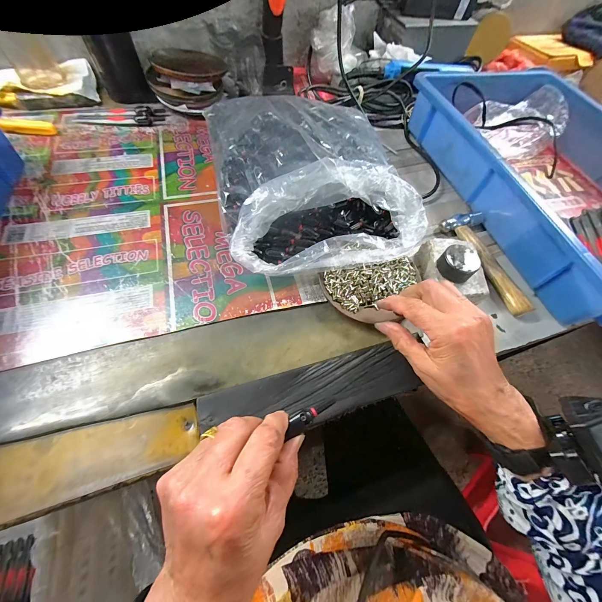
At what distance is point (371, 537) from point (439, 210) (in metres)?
0.423

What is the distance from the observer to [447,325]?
21.2 centimetres

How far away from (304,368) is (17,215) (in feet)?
1.251

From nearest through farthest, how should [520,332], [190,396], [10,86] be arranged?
[190,396]
[520,332]
[10,86]

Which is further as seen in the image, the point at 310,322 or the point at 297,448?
the point at 310,322

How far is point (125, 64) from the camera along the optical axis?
1.418ft

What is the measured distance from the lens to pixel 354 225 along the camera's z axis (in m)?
0.358

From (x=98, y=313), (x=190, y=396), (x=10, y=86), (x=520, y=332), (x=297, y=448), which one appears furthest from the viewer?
(x=10, y=86)

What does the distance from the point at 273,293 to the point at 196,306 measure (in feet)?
0.269

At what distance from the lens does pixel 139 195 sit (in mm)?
361

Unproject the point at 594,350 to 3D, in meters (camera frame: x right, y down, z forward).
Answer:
(1.158, 0.197, 1.091)

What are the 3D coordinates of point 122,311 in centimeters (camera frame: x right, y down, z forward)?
(-18.2, 1.0, 28.1)

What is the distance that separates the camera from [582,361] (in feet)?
3.474

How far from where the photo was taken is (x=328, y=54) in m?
0.479

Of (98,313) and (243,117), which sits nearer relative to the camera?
(98,313)

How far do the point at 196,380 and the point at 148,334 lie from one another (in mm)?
71

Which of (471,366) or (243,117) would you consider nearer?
(471,366)

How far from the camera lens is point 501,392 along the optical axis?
8.52 inches

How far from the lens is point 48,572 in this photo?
268 millimetres

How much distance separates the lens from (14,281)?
0.935ft

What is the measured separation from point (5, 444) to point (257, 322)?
0.729ft

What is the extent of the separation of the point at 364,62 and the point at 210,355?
0.589 m

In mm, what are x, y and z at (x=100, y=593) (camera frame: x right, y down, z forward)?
(-259, 378, 357)
